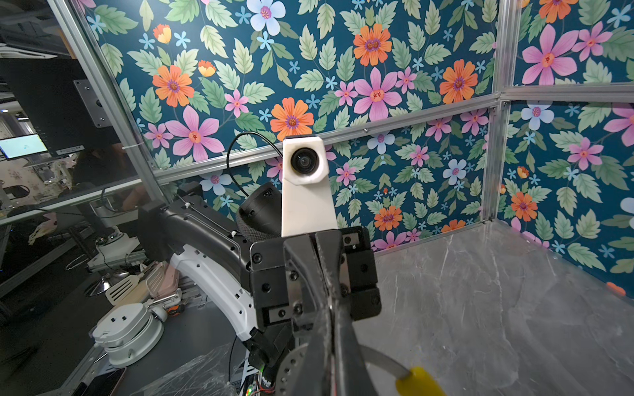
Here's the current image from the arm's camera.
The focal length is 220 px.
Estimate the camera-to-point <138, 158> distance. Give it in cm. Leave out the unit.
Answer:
55.5
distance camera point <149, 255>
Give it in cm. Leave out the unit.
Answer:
37.3
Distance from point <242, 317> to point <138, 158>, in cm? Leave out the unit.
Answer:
46.4
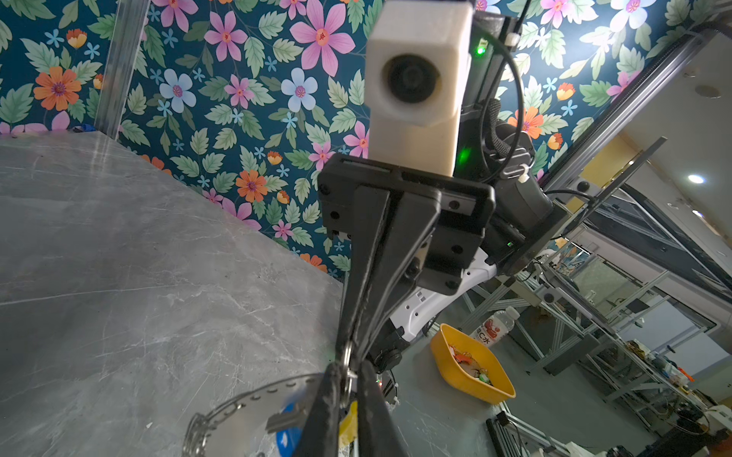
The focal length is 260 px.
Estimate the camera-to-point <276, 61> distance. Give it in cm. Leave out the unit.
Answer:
59.5
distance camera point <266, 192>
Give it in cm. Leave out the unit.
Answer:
71.8
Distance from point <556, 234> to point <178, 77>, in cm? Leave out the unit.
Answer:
84.0
